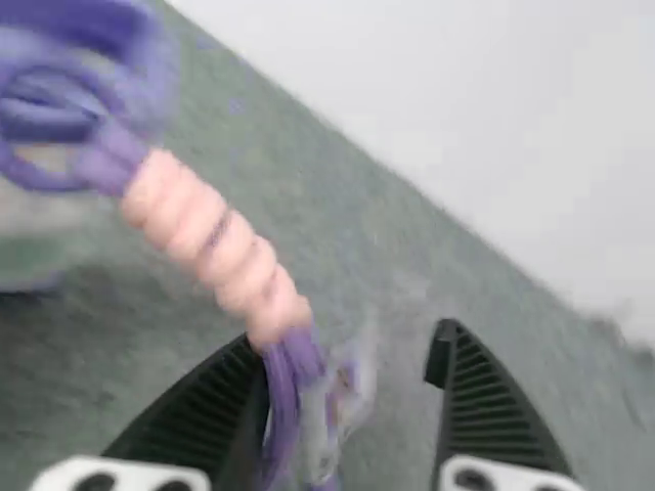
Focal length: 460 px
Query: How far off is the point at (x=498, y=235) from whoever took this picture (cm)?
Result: 52.9 centimetres
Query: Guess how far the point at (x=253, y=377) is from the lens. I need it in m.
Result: 0.098 metres
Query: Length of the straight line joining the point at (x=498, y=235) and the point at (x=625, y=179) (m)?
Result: 0.135 metres
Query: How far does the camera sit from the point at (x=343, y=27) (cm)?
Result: 42.0 centimetres
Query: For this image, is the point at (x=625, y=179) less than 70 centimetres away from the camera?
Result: yep
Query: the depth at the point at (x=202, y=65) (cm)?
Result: 42.5 centimetres
